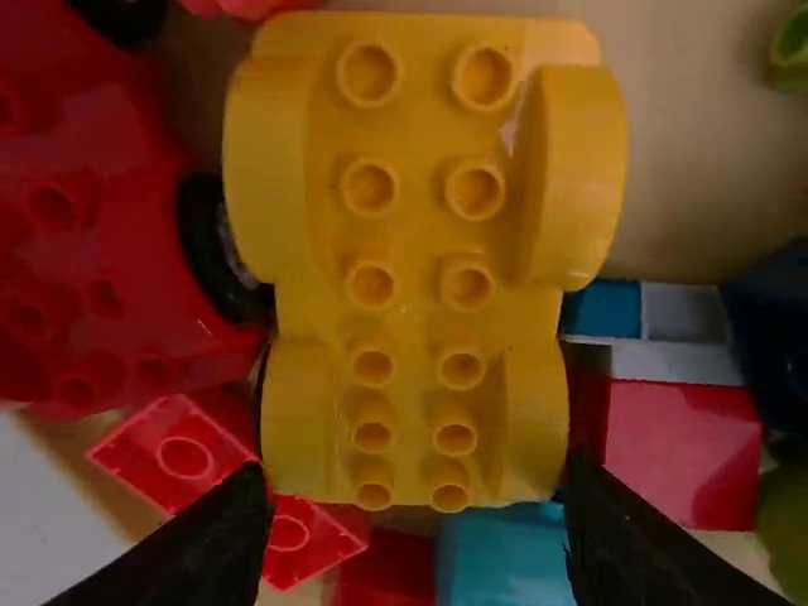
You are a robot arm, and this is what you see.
Input: Please determine whether the blue block at 604,309 exceeds 80 millimeters in straight-line distance from the gripper's fingertips. (Y/N)
Output: N
Input: To reach the blue block at 604,309, does the yellow block at 424,164 need to go left or right, judging by the image?
Output: Right
Input: To get to the yellow block at 424,164, what vertical direction in the photo does the blue block at 604,309 need to move in?
Output: Up
